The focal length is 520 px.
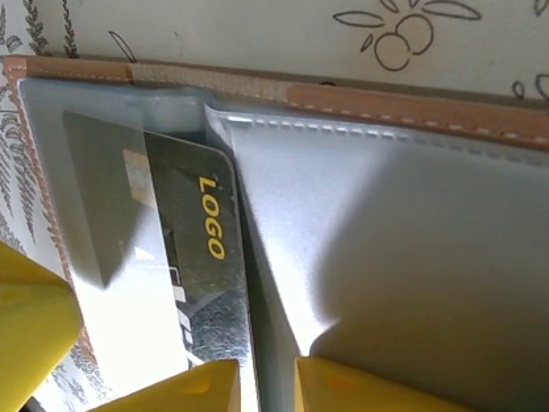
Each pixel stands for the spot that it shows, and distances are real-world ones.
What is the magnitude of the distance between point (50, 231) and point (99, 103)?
0.09m

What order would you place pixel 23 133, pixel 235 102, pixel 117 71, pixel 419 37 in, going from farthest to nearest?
pixel 23 133, pixel 117 71, pixel 235 102, pixel 419 37

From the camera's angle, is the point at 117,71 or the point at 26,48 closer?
the point at 117,71

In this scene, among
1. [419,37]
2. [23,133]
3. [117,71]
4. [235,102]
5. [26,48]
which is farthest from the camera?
[23,133]

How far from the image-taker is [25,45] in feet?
0.46

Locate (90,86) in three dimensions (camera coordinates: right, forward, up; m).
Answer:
(-0.040, 0.109, 0.026)

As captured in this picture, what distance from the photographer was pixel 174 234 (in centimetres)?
10.3

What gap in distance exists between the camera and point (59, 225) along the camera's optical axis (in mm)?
140

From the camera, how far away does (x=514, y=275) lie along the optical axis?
0.206 ft

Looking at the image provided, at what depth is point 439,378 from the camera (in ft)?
0.25

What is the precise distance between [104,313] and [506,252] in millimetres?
113

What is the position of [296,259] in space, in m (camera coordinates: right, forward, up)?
(0.004, 0.085, -0.009)

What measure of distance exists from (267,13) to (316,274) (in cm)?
4.2

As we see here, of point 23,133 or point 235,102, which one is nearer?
point 235,102

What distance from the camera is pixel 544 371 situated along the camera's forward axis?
0.215 feet

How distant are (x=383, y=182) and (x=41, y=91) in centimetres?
9.2

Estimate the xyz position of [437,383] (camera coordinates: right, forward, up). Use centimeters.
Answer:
(2.4, 7.7, -2.6)

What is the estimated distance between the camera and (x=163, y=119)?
93mm

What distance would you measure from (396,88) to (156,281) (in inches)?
2.83

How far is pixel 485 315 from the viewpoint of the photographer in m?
0.07

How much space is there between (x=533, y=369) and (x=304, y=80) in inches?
1.97

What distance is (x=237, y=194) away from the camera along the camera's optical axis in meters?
0.09
